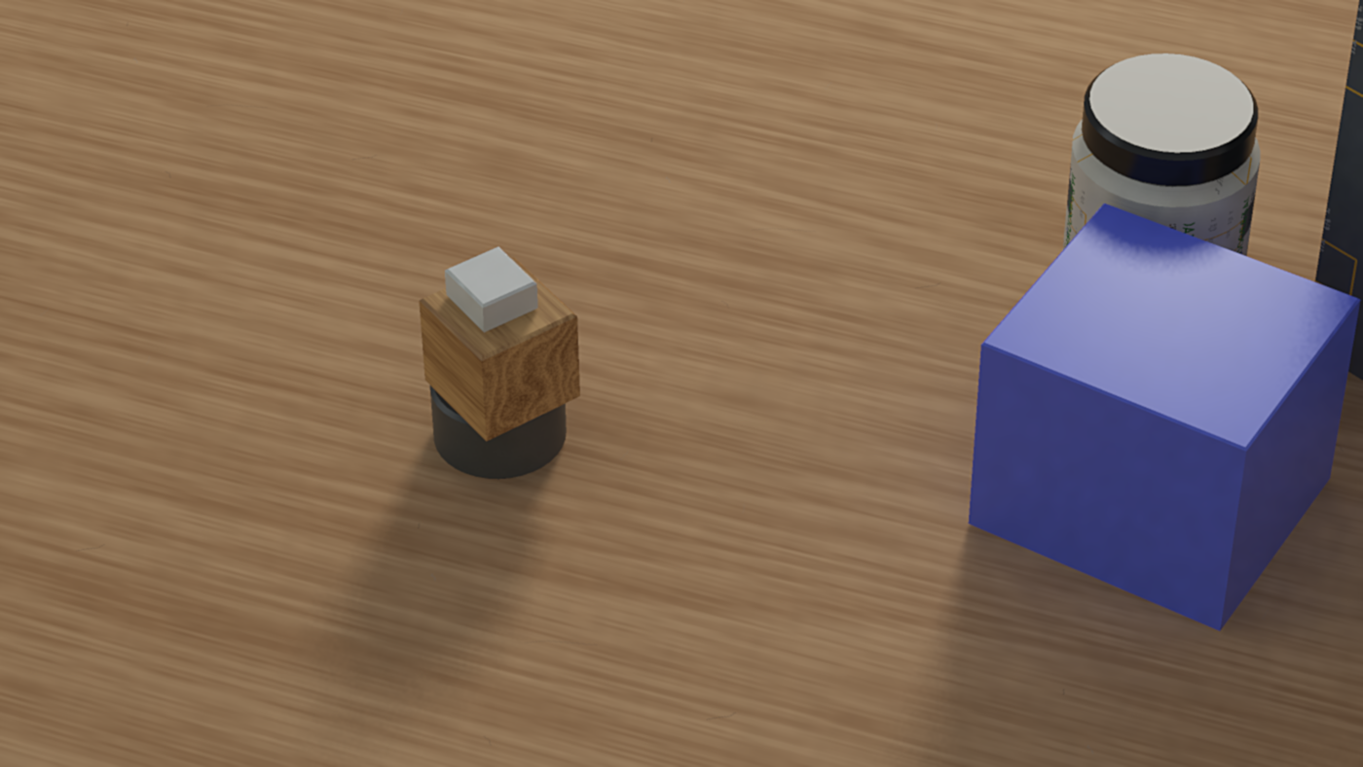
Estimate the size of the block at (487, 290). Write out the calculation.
Actual span: about 2.5 cm
Edge pixels: (457, 304), (525, 273)
Apparent span = sqrt((525 - 457)^2 + (304 - 273)^2) = 75 px
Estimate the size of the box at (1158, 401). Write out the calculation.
Actual span: about 11.8 cm
Edge pixels: (1086, 573), (1224, 248)
Apparent span = sqrt((1224 - 1086)^2 + (573 - 248)^2) = 353 px
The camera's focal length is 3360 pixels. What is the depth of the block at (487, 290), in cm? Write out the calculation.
Depth = focal length * actual span / apparent span = 3360 * 2.5 / 75 = 112.0 cm
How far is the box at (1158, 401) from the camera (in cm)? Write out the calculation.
Depth = focal length * actual span / apparent span = 3360 * 11.8 / 353 = 112.3 cm
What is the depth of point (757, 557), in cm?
113.2
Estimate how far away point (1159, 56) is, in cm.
116.7
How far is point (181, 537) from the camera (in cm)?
114.1
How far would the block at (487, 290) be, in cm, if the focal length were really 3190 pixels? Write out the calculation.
Depth = focal length * actual span / apparent span = 3190 * 2.5 / 75 = 106.3 cm
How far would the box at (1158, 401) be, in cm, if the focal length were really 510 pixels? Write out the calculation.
Depth = focal length * actual span / apparent span = 510 * 11.8 / 353 = 17.0 cm
